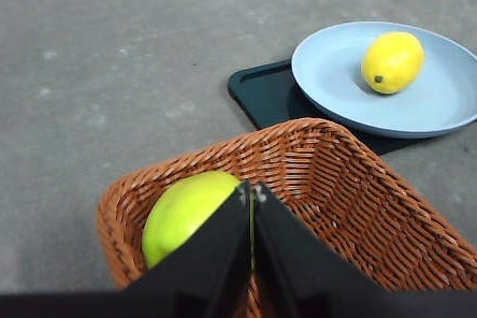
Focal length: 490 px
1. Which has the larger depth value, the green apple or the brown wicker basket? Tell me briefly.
the brown wicker basket
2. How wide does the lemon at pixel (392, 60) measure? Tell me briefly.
About 0.067m across.
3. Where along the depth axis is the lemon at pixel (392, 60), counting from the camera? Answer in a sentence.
It's 0.480m away.
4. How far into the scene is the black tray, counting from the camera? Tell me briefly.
Estimated at 0.517m.
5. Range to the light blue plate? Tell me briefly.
Estimated at 0.513m.
